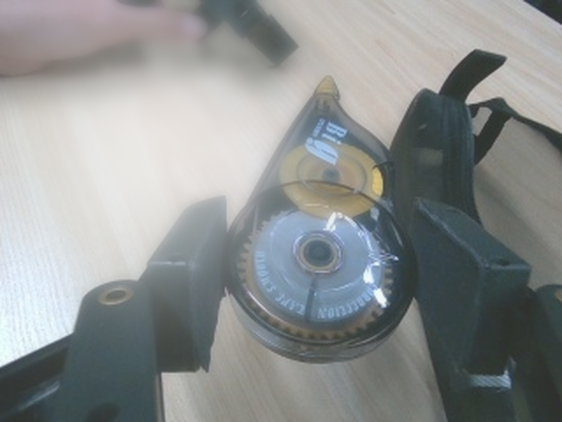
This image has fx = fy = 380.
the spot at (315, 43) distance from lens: 0.338 m
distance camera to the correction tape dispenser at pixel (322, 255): 0.090 m
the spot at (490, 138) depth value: 0.234 m
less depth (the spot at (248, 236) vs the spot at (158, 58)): the spot at (248, 236)
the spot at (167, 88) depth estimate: 0.274 m
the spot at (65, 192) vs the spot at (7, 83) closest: the spot at (65, 192)
